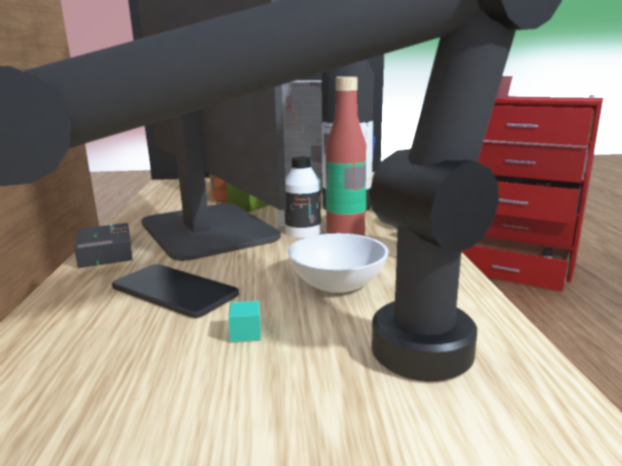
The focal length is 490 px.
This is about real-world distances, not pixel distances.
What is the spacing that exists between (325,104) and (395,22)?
49.4 centimetres

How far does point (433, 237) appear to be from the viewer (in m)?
0.358

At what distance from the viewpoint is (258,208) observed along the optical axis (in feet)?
2.928

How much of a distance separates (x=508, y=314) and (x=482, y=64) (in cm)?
27.2

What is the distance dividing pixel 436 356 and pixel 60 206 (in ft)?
2.791

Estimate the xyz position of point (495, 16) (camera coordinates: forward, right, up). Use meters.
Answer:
(0.340, 0.128, 0.151)

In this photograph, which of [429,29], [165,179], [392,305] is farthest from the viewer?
[165,179]

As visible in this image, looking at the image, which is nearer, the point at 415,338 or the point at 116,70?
the point at 116,70

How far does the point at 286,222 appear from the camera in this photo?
0.755 meters

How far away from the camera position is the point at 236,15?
1.049 ft

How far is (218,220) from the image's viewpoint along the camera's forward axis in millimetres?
800

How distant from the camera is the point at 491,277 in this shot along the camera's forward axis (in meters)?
2.383

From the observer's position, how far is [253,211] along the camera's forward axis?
88.3 cm

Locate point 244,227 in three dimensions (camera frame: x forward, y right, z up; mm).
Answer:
(764, -104, 8)

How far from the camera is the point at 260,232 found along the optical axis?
741mm

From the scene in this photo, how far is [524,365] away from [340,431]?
18.0 cm

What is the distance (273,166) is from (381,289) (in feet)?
0.622

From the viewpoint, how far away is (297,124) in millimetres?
958

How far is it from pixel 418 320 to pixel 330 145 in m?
0.356

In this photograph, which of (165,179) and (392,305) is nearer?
(392,305)

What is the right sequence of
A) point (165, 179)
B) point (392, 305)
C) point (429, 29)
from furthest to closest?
point (165, 179) > point (392, 305) > point (429, 29)

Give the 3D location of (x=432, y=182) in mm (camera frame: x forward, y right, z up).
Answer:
(353, 88, 37)

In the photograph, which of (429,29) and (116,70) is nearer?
(116,70)
